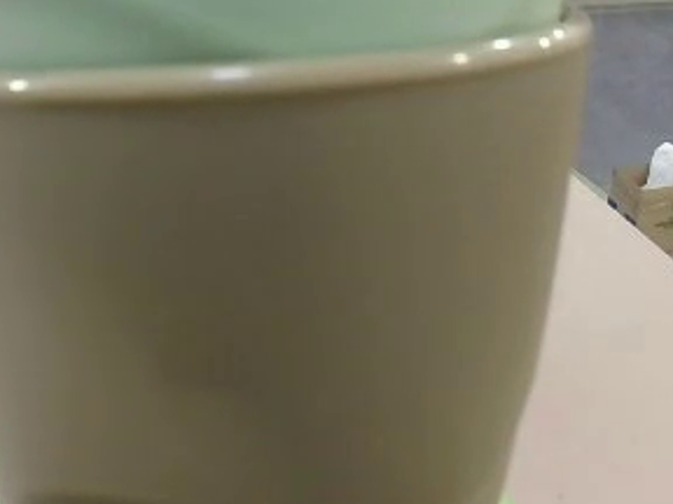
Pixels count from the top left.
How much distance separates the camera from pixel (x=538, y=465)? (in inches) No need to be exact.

Roughly 18 inches.

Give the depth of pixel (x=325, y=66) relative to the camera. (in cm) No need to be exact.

It's 6 centimeters away.

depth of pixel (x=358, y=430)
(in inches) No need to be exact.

3 inches or so.

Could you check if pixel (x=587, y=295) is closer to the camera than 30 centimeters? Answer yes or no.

No.

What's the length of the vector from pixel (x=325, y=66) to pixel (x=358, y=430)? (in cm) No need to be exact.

roughly 3 centimeters

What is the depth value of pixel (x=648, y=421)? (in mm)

Around 483 millimeters.

